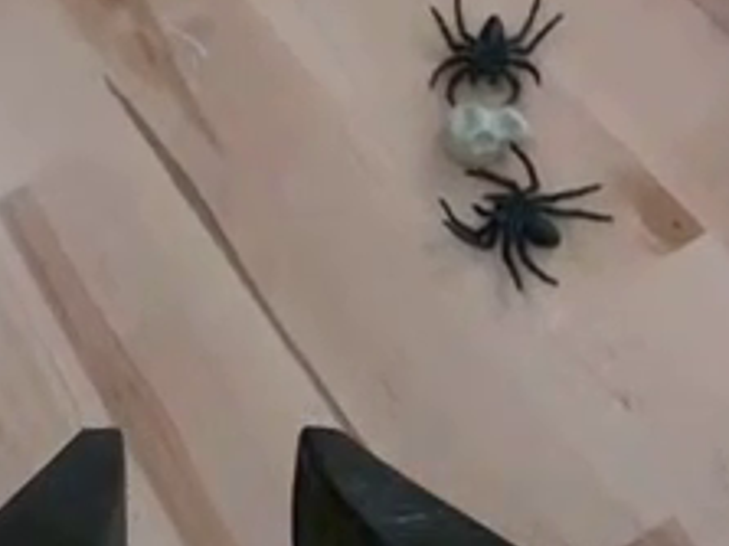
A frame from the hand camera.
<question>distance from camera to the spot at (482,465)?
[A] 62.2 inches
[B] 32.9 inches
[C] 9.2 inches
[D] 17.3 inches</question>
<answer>C</answer>
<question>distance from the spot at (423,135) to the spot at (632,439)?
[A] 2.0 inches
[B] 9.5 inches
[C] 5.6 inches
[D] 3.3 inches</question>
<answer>D</answer>
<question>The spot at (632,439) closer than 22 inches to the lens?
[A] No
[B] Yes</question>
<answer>B</answer>
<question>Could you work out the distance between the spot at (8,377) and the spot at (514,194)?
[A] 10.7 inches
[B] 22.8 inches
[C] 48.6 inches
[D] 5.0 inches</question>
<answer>D</answer>
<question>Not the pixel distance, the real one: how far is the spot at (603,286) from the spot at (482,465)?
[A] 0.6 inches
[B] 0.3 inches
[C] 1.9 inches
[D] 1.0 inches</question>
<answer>C</answer>
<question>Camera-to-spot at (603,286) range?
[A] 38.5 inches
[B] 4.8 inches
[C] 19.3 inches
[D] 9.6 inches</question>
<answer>D</answer>
